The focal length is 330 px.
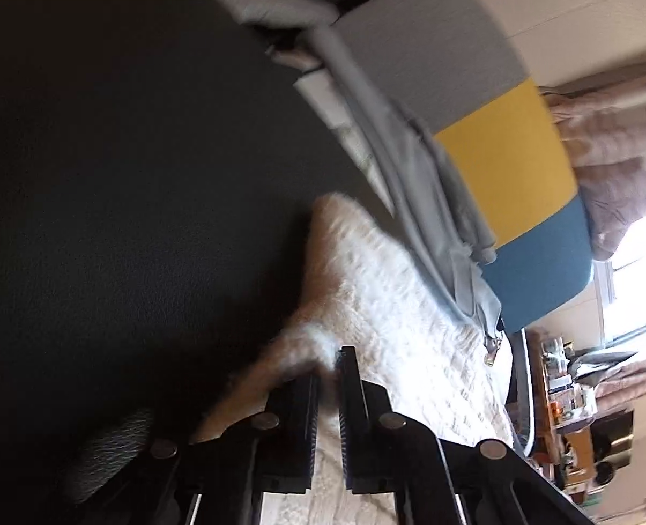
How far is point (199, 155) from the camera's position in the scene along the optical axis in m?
0.172

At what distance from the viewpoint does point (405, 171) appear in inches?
24.03

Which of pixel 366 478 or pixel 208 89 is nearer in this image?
pixel 366 478

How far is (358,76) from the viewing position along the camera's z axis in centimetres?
60.6

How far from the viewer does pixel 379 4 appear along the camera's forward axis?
2.053 ft

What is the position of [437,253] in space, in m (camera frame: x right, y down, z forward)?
(0.234, -0.019, 0.647)

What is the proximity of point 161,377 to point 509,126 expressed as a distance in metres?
0.905

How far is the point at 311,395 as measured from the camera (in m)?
0.094

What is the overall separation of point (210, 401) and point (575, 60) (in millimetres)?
1275

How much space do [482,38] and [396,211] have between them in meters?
0.553

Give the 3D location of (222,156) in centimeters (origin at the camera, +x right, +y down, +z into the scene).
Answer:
(-6.1, -6.4, 18.6)

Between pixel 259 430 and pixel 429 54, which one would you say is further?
pixel 429 54

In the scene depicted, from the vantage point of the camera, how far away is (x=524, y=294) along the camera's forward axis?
93.4 cm

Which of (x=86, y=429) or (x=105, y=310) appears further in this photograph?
(x=105, y=310)

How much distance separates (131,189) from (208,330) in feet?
0.246

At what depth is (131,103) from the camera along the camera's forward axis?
144 millimetres

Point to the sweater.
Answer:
(388,300)

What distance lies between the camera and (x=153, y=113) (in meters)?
0.155
